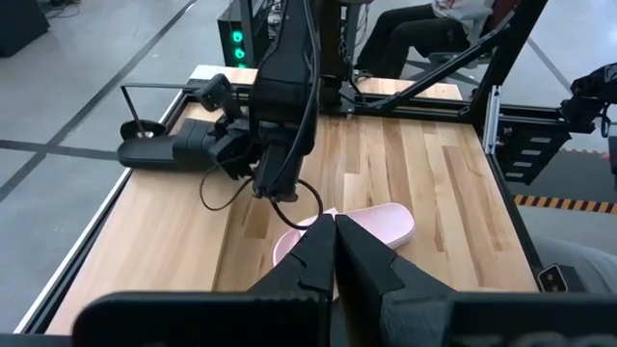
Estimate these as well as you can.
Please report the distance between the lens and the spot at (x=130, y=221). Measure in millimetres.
515 mm
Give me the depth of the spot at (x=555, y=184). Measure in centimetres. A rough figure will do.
188 cm
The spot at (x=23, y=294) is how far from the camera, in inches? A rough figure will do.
52 in
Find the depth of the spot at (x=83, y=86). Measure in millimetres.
2414 mm
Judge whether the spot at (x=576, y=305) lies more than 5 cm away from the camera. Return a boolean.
false
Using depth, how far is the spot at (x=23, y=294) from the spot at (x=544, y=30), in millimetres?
4584 mm
